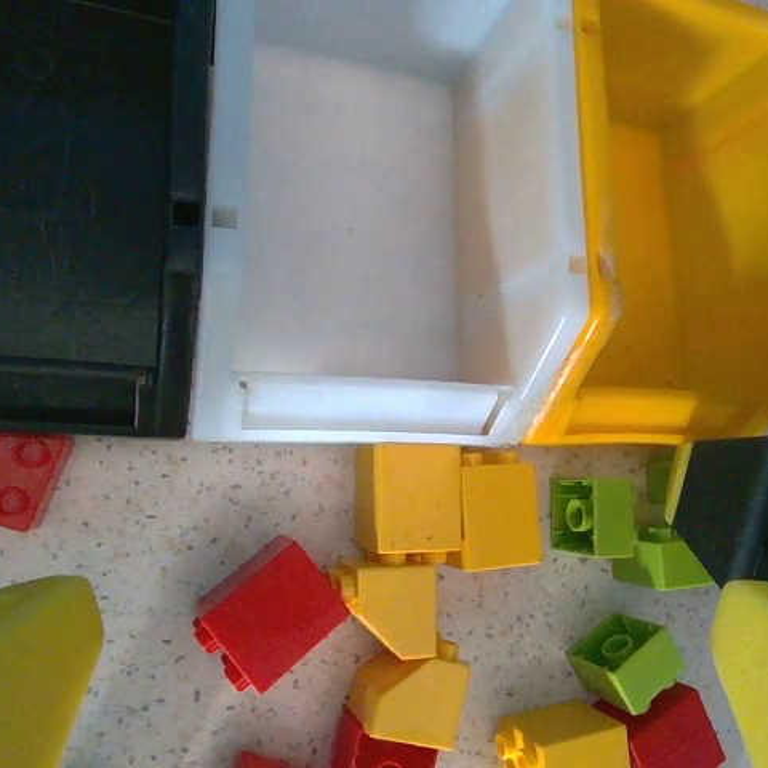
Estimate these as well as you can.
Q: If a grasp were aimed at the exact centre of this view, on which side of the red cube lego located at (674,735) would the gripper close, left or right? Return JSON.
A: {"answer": "left"}
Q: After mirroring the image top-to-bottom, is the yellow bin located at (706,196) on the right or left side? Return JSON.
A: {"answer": "right"}
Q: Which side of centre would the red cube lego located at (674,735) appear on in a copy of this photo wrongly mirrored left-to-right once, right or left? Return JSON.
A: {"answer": "left"}
